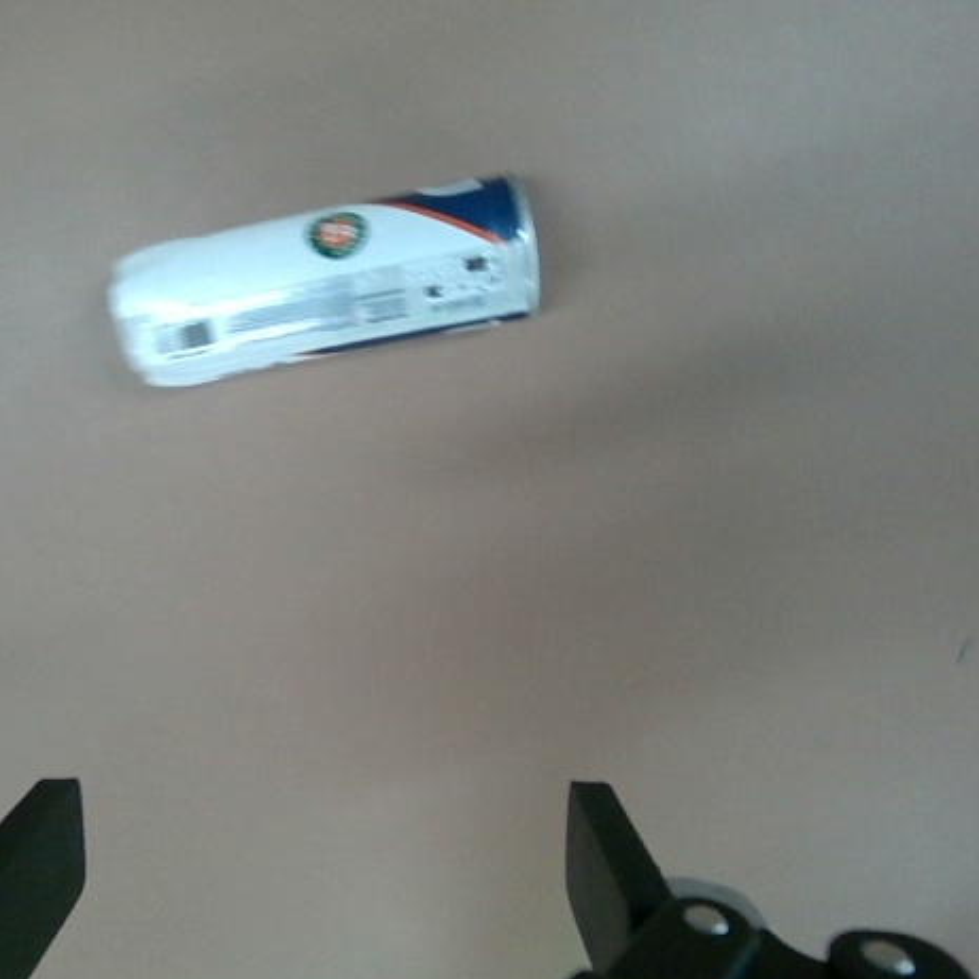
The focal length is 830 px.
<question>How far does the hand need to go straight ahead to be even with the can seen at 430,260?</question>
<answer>250 millimeters.</answer>
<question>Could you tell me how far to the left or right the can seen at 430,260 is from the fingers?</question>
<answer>Right: 35 millimeters.</answer>
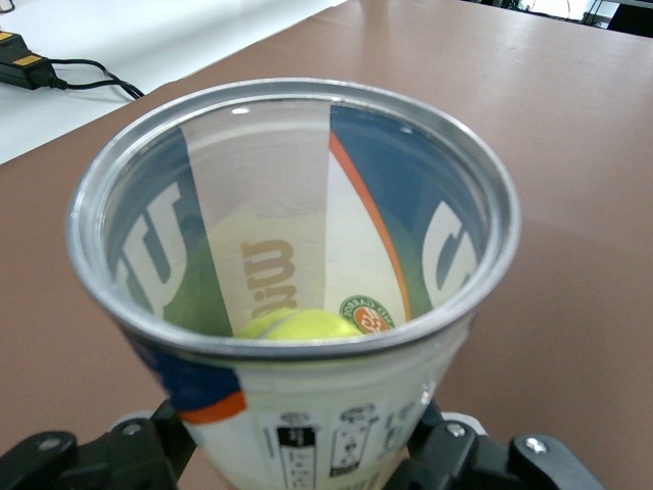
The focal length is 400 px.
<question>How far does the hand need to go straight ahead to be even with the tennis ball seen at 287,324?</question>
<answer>14 millimeters.</answer>
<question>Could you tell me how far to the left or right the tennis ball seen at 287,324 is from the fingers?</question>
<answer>Left: 9 millimeters.</answer>
